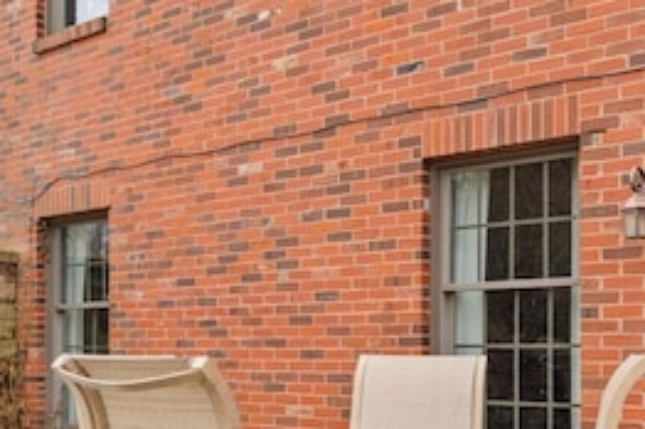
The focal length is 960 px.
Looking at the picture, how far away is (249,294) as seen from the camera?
6115mm

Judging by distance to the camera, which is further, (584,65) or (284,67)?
(284,67)

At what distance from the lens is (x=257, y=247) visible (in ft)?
20.0

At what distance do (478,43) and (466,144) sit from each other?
526mm

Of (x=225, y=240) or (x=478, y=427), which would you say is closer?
(x=478, y=427)

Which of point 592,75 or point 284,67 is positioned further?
point 284,67

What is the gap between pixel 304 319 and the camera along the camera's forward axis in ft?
18.8

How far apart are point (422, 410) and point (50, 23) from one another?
5.30m

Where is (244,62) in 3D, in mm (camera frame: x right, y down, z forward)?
(-477, -946, 6312)

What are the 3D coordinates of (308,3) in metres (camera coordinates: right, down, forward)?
(-0.07, -1.24, 5.94)

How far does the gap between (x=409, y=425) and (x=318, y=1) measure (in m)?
2.75

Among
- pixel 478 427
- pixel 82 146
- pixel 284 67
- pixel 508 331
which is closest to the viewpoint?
pixel 478 427

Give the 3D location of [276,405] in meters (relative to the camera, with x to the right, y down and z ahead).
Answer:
(-0.28, 1.17, 5.83)

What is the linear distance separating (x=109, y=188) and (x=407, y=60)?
9.36 ft

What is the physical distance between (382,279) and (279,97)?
4.67ft

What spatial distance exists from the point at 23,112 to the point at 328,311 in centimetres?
376

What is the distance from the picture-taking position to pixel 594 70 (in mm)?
4561

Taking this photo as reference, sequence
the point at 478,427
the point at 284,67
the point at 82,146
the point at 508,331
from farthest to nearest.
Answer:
the point at 82,146
the point at 284,67
the point at 508,331
the point at 478,427

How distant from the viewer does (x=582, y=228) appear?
4558mm

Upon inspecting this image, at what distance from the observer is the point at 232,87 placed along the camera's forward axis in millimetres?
6365

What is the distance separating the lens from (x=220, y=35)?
651 centimetres

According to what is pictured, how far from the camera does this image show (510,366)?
496cm

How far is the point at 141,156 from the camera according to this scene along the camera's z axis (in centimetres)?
702
